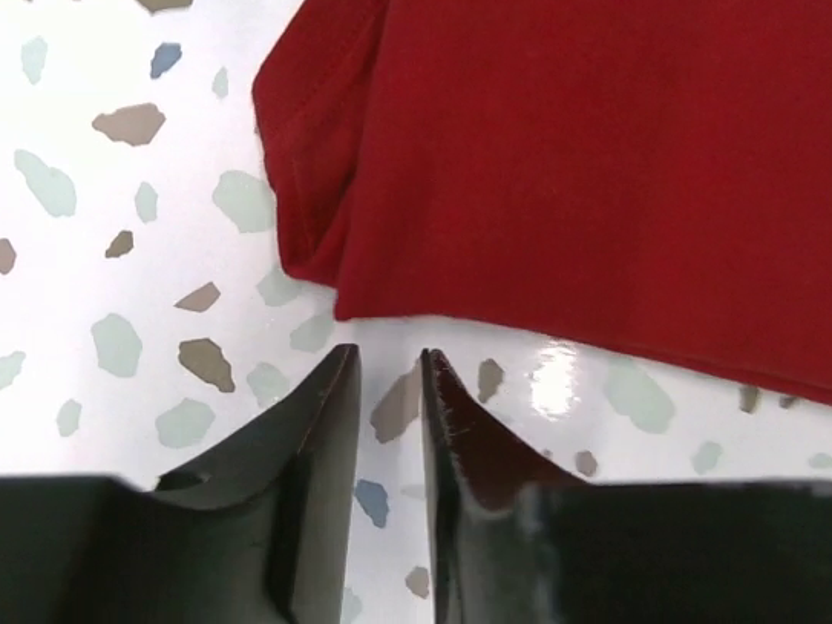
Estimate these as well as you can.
The distance from the camera to the red cloth @ (598,117) is 0.17 m.
To grasp the red cloth @ (598,117), the jaws have to slide right.
